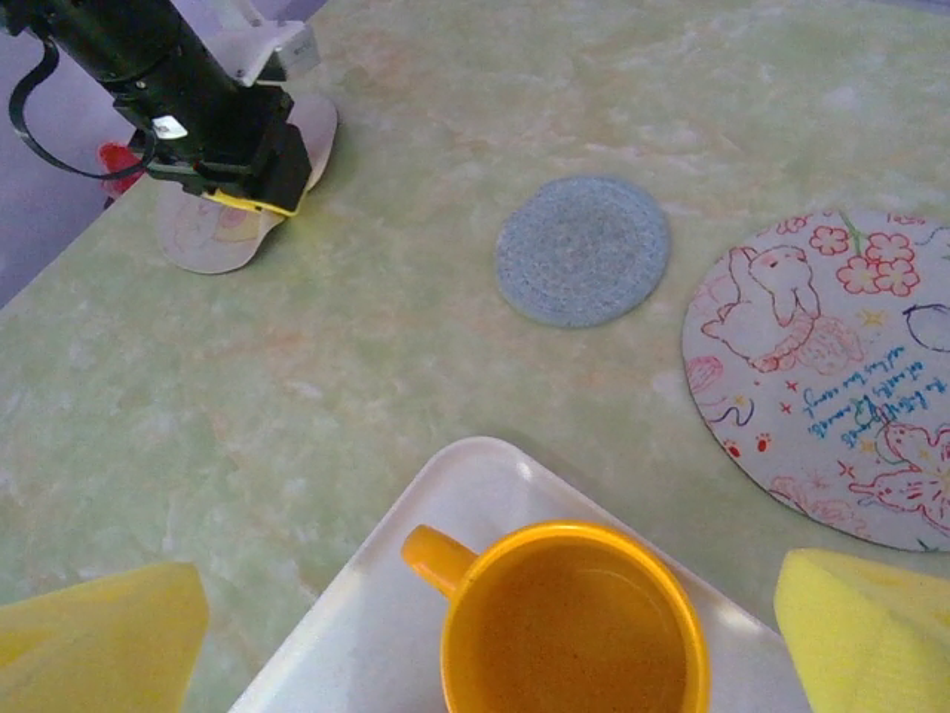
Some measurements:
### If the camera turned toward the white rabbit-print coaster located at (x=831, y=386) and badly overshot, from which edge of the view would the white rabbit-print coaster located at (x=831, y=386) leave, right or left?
Left.

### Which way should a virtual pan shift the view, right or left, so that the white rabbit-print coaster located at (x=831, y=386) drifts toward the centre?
Right.

